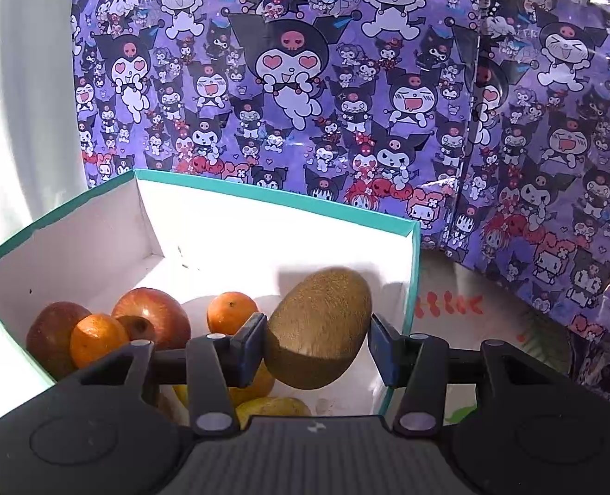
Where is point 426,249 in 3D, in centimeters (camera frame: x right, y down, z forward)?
(12.8, 0.2, 34.9)

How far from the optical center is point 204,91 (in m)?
0.332

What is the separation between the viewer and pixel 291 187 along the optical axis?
0.362m

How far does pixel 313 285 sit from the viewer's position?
0.139 m

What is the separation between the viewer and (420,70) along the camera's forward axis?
0.887 ft

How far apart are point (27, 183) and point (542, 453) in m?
0.540

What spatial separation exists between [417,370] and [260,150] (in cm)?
31.7

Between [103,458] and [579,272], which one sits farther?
[579,272]

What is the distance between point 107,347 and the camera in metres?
0.186

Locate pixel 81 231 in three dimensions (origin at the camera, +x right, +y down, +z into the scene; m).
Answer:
(-0.213, -0.014, 0.280)

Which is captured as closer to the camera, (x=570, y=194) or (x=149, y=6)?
(x=570, y=194)

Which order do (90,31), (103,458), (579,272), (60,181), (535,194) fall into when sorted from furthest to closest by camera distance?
(60,181)
(90,31)
(535,194)
(579,272)
(103,458)

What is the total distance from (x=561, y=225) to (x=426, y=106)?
0.529 ft

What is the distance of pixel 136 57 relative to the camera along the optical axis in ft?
1.057

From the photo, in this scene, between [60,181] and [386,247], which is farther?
[60,181]

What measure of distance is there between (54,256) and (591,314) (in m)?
0.452

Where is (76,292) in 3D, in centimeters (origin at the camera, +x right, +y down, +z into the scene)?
(-22.5, 4.6, 28.4)

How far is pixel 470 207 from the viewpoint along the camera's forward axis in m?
0.320

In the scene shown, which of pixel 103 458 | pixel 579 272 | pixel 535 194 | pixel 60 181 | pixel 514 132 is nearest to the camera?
pixel 103 458

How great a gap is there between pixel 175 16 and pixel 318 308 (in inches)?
13.04

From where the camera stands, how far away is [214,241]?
32.6 centimetres

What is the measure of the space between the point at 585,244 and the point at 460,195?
14.4 cm

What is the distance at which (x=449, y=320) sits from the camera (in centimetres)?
30.0
